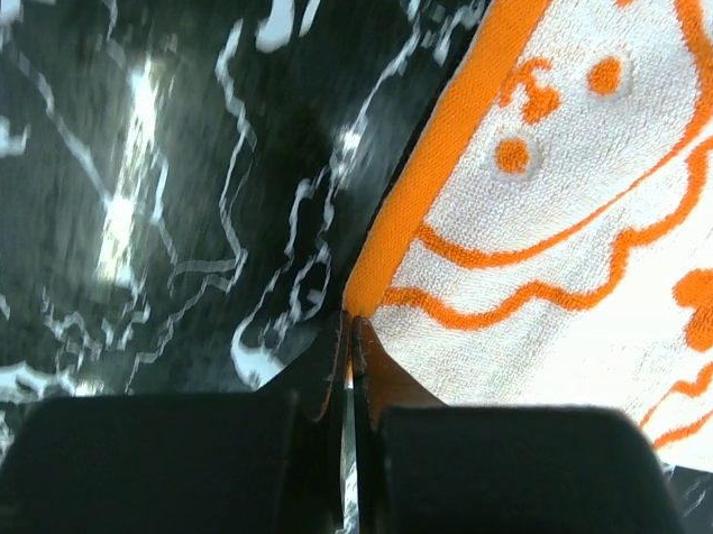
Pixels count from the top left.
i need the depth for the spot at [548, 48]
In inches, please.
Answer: 5.0 in.
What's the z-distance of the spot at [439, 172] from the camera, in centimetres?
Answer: Roughly 13.5 cm from the viewpoint.
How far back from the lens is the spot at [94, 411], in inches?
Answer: The spot at [94, 411] sits about 1.3 in away.
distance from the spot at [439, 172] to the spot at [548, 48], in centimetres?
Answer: The distance is about 4.7 cm.
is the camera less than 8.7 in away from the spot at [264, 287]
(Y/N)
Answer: Y
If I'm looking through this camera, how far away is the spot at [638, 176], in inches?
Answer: The spot at [638, 176] sits about 5.7 in away.
